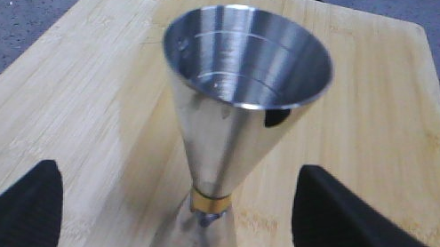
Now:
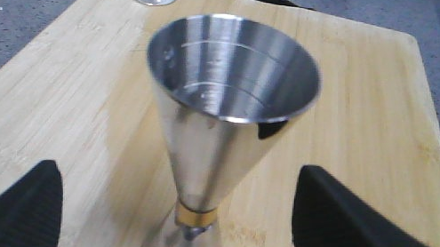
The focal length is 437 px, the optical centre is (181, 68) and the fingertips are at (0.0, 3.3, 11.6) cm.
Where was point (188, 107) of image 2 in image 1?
[203, 96]
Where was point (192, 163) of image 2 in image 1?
[207, 151]
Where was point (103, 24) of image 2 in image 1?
[112, 17]
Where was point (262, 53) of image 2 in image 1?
[274, 43]
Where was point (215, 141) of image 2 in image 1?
[229, 129]
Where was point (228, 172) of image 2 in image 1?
[241, 159]
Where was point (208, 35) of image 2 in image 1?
[221, 25]
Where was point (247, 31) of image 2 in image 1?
[260, 21]
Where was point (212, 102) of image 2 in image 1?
[225, 92]
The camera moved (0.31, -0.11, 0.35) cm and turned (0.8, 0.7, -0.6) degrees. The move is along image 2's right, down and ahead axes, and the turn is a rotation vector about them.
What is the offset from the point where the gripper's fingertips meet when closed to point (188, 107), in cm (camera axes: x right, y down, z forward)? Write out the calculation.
In image 1: (203, 96)
Lens distortion: small, but the point shifts too little to triangulate reliably
Estimated depth: about 10.5 cm
Right of the camera = (x - centre x) * depth / focal length = (188 - 181) * 10.5 / 437 = 0.2 cm
Down from the camera = (y - centre y) * depth / focal length = (107 - 68) * 10.5 / 437 = 0.9 cm
From the fingertips = (right, down, depth) - fingertips = (0.2, 0.9, 10.5) - (0.0, 3.3, 11.6) = (0.2, -2.4, -1.1) cm
Between the fingers? no
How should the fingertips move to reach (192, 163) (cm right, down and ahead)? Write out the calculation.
In image 1: (207, 151)
Lens distortion: small
With the camera's turn undone = (207, 151) rotated by (-0.8, -0.7, 0.6) degrees = (201, 158)
Shift in x = 201 - 192 = 9 px, too small to triangulate
Estimated depth: about 12.3 cm
Right of the camera = (x - centre x) * depth / focal length = (192 - 181) * 12.3 / 437 = 0.3 cm
Down from the camera = (y - centre y) * depth / focal length = (163 - 68) * 12.3 / 437 = 2.7 cm
From the fingertips = (right, down, depth) - fingertips = (0.3, 2.7, 12.3) - (0.0, 3.3, 11.6) = (0.3, -0.6, 0.7) cm
Between the fingers? maybe
